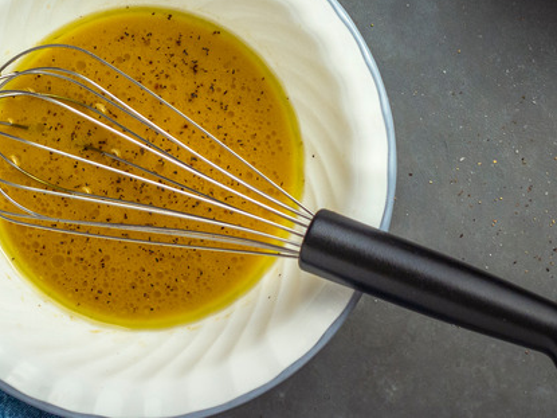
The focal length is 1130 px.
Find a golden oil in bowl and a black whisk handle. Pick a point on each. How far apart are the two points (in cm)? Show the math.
Golden oil in bowl: at (192, 90), depth ≈ 42.8 cm
Black whisk handle: at (467, 296), depth ≈ 33.8 cm
Gap across the image ≈ 11.1 cm
Depth gap = 42.8 - 33.8 = 9.0 cm
Distance = √(gap across the image² + depth gap²) = √(11.1² + 9.0²) = 14.3 cm
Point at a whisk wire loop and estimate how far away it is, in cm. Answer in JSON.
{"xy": [98, 114], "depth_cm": 42.1}
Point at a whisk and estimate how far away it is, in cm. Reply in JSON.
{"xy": [231, 206], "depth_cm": 38.4}
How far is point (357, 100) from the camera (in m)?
0.398
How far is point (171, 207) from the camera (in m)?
0.429
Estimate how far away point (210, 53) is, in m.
0.432
